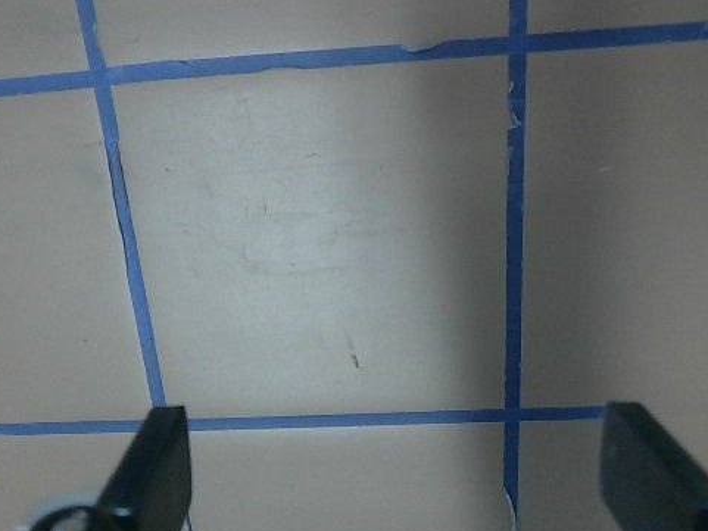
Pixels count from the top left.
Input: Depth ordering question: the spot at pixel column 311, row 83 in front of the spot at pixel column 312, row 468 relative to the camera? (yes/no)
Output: yes
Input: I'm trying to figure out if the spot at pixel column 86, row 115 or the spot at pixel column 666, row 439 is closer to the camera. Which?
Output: the spot at pixel column 666, row 439
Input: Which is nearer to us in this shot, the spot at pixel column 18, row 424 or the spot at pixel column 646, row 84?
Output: the spot at pixel column 646, row 84
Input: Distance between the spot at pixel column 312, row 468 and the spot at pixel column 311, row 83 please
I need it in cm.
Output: 26.4 cm
